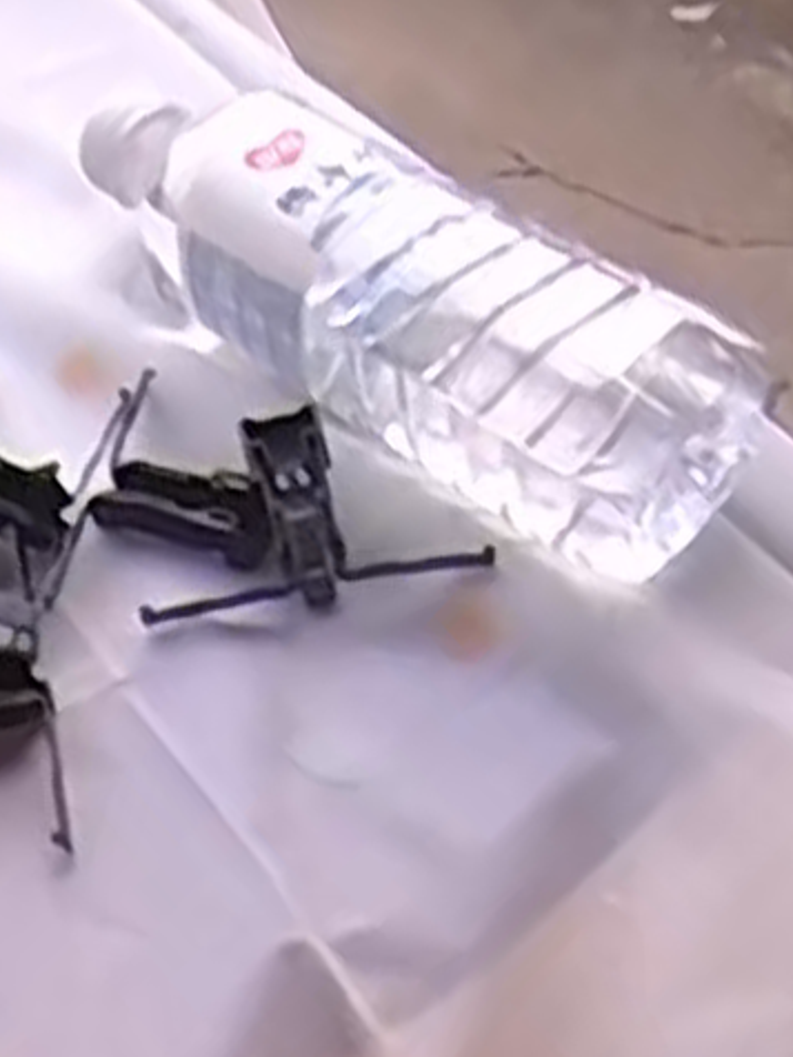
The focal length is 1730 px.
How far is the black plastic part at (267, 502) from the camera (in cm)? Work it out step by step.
Opposite edges: (90, 502), (494, 563)
Actual size ≈ 10.1 cm
Size in pixels = √((494 - 90)² + (563 - 502)²) = 409 px
Depth = focal length × actual size / size in pixels = 1730 × 10.1 / 409 = 42.7 cm
